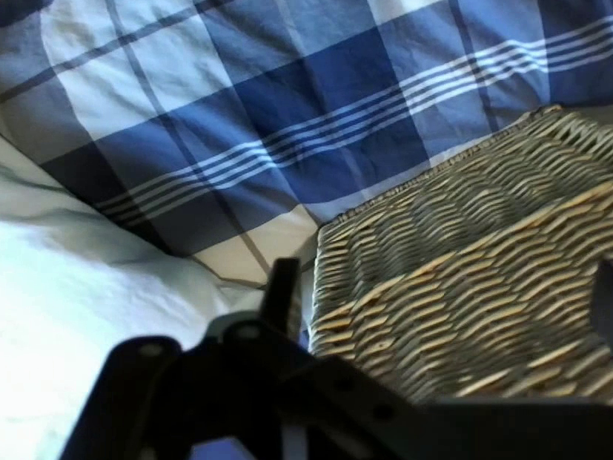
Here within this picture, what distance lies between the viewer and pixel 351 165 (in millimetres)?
587

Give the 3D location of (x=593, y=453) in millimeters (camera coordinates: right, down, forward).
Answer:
(44, 35, 82)

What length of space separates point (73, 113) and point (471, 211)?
0.40 meters

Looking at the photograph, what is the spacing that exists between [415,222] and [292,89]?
0.18m

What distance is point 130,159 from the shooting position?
57.5cm

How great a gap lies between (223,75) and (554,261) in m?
0.35

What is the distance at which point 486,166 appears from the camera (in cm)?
53.0

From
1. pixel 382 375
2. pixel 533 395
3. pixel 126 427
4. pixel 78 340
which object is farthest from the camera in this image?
pixel 78 340

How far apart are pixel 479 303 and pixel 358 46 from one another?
0.940 feet

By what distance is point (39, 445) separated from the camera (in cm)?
63.3

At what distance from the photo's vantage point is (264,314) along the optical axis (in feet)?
0.42

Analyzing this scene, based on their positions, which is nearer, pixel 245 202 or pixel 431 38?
pixel 431 38

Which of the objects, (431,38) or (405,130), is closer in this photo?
(431,38)

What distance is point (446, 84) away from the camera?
0.54 m

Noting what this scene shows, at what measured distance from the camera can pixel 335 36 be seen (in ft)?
1.71

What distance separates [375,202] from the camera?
60.6cm

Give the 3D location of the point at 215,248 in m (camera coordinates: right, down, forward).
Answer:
(-0.102, 0.020, 0.621)

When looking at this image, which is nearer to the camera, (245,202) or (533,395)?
(533,395)

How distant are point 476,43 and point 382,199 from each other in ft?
0.62

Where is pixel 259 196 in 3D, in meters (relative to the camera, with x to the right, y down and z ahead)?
(-0.051, -0.037, 0.602)

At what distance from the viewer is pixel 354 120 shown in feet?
1.83

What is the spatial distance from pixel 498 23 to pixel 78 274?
18.49 inches

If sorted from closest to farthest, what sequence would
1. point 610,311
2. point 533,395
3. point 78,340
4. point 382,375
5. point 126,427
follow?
1. point 126,427
2. point 610,311
3. point 533,395
4. point 382,375
5. point 78,340
